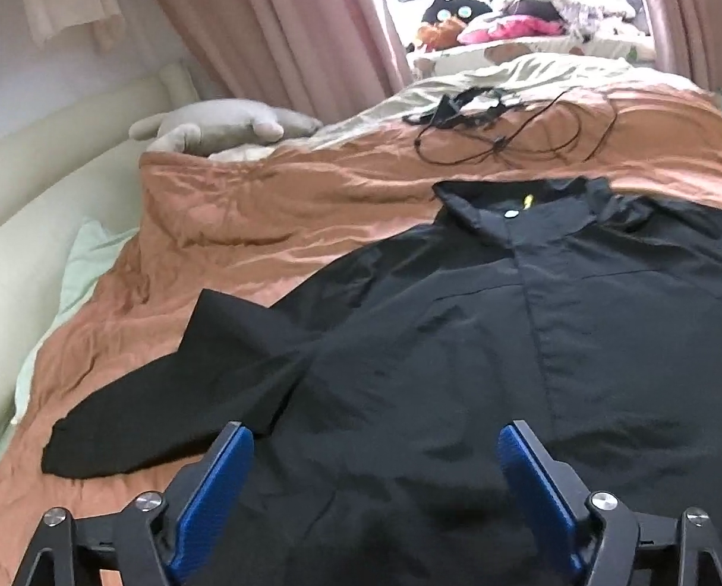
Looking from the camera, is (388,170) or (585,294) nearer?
(585,294)

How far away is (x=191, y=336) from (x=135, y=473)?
18.3 cm

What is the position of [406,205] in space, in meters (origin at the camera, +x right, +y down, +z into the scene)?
(0.073, -0.142, 0.576)

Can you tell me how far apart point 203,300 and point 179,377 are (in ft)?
0.322

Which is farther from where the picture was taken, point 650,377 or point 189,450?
point 189,450

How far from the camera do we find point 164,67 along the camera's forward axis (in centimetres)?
128.0

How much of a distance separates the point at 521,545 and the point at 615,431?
0.309 feet

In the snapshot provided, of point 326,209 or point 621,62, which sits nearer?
point 326,209

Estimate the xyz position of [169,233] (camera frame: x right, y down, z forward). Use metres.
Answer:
(-0.448, -0.149, 0.765)

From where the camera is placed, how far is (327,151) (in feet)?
2.495

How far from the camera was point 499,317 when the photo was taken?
295 millimetres

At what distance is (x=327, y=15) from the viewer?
44.47 inches

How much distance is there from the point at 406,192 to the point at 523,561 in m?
0.543

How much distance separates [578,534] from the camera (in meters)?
0.055

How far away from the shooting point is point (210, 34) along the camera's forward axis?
1.214m

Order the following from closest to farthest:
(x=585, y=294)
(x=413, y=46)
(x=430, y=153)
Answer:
1. (x=585, y=294)
2. (x=430, y=153)
3. (x=413, y=46)

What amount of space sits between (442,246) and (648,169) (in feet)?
1.273

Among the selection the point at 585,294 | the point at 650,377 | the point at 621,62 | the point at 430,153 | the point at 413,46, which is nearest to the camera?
the point at 650,377

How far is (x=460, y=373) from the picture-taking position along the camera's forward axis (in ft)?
0.859

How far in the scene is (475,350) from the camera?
0.274 meters

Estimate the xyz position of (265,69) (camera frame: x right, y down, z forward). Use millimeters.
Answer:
(-412, -975, 1329)

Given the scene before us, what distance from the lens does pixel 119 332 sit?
0.574m

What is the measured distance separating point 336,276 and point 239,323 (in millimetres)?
136
